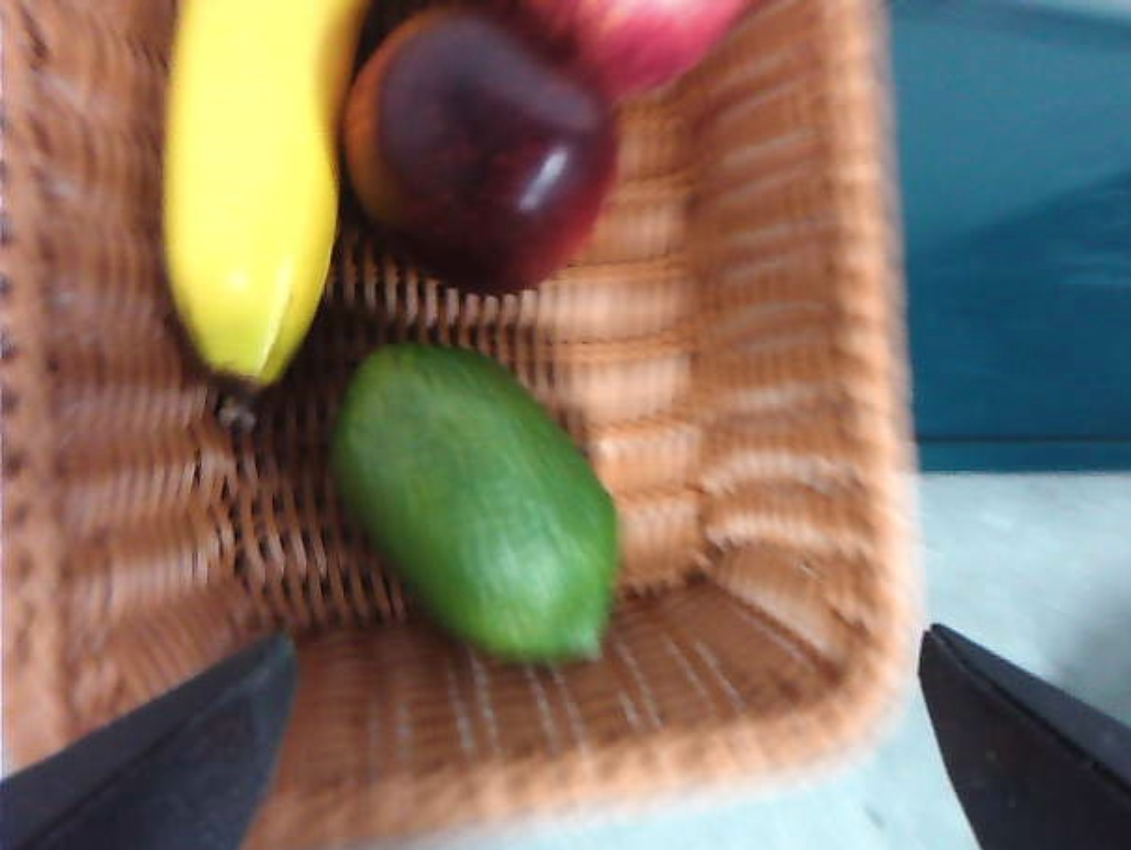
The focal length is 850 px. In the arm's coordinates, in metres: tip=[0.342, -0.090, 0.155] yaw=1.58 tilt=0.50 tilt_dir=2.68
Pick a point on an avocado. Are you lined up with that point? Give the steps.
Avocado: at (476, 501)
Spot straight below the gripper: (537, 604)
Error right in the picture ~ -0.015 m
Error up in the picture ~ 0.024 m
Picture right, in the arm's axes = (cos(yaw), sin(yaw)) = (cos(1.58), sin(1.58)) = (-0.009, 1.000)
Picture up, in the arm's axes = (-sin(yaw), cos(yaw)) = (-1.000, -0.009)
Move = error right * picture right + error up * picture up = -0.015 * (-0.009, 1.000) + 0.024 * (-1.000, -0.009) = (-0.024, -0.015) m
Goal = tip + move = (0.342, -0.090) + (-0.024, -0.015) = (0.318, -0.105) m
Length of the move = sqrt((-0.024)**2 + (-0.015)**2) = 0.028 m
Lined up (within 0.02 m)? 0.028 >= 0.02, so no
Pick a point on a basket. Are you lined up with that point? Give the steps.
Basket: at (747, 469)
Spot straight below the gripper: (537, 604)
Error right in the picture ~ 0.063 m
Error up in the picture ~ 0.033 m
Picture right, in the arm's axes = (cos(yaw), sin(yaw)) = (cos(1.58), sin(1.58)) = (-0.009, 1.000)
Picture up, in the arm's axes = (-sin(yaw), cos(yaw)) = (-1.000, -0.009)
Move = error right * picture right + error up * picture up = 0.063 * (-0.009, 1.000) + 0.033 * (-1.000, -0.009) = (-0.034, 0.063) m
Goal = tip + move = (0.342, -0.090) + (-0.034, 0.063) = (0.308, -0.027) m
Length of the move = sqrt((-0.034)**2 + 0.063**2) = 0.072 m
Lined up (within 0.02 m)? 0.072 >= 0.02, so no
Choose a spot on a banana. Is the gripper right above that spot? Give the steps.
Banana: at (252, 169)
Spot straight below the gripper: (537, 604)
Error right in the picture ~ -0.065 m
Error up in the picture ~ 0.100 m
Picture right, in the arm's axes = (cos(yaw), sin(yaw)) = (cos(1.58), sin(1.58)) = (-0.009, 1.000)
Picture up, in the arm's axes = (-sin(yaw), cos(yaw)) = (-1.000, -0.009)
Move = error right * picture right + error up * picture up = -0.065 * (-0.009, 1.000) + 0.100 * (-1.000, -0.009) = (-0.099, -0.066) m
Goal = tip + move = (0.342, -0.090) + (-0.099, -0.066) = (0.243, -0.156) m
Length of the move = sqrt((-0.099)**2 + (-0.066)**2) = 0.119 m
Lined up (within 0.02 m)? 0.119 >= 0.02, so no
